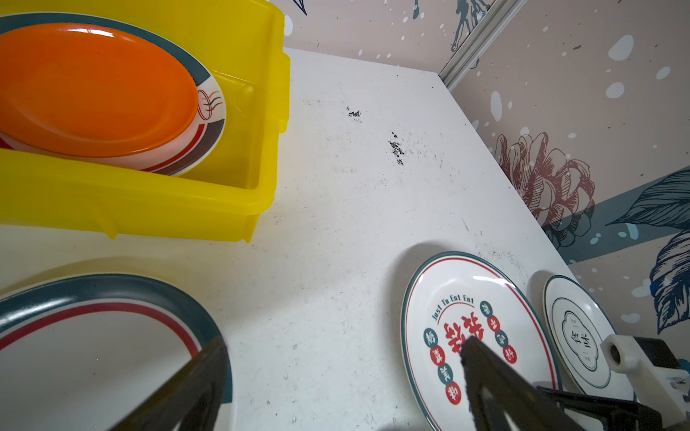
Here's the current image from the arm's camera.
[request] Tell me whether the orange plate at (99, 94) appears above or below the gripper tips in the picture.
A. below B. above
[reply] B
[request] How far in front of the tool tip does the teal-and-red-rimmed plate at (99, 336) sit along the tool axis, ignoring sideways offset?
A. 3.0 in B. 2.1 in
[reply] B
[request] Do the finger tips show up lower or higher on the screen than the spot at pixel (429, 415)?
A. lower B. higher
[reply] B
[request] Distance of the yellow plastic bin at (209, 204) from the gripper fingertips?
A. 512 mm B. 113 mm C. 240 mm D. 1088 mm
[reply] B
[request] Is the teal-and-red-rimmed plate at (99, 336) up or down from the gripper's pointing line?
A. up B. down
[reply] B
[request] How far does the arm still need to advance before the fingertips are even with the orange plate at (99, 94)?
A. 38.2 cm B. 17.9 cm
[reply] B
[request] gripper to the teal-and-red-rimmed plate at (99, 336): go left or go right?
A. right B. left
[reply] B
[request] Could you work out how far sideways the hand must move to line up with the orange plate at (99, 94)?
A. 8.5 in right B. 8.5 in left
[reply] B
